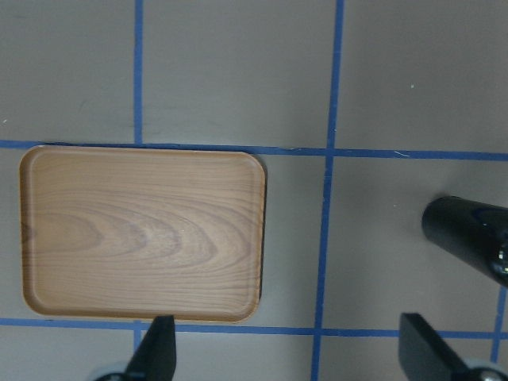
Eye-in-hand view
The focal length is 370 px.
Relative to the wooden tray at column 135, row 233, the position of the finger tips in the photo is lower.
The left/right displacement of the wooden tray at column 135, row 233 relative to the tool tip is 7 inches left.
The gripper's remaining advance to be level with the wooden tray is 13 inches.
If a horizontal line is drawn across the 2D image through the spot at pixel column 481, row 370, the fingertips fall above it.
